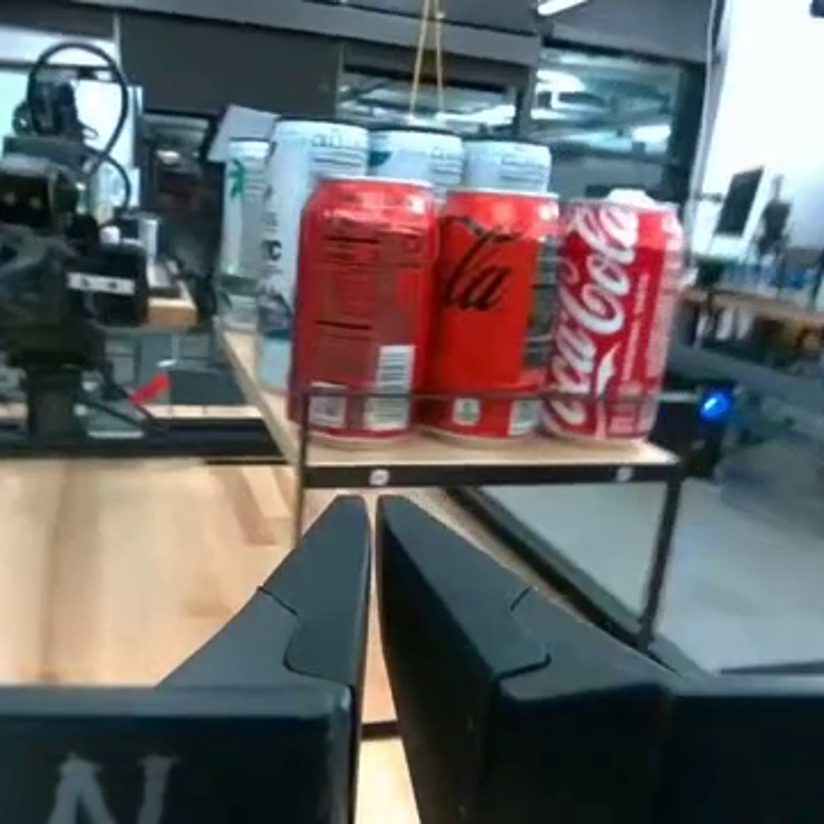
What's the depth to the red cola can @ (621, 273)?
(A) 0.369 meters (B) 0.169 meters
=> A
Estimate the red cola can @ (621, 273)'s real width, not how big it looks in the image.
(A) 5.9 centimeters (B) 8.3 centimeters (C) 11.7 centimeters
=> A
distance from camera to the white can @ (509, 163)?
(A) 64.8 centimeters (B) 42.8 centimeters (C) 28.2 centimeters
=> B
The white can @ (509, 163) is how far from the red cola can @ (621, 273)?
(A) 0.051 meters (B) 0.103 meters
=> B
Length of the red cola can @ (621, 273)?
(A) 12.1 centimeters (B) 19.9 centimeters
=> A
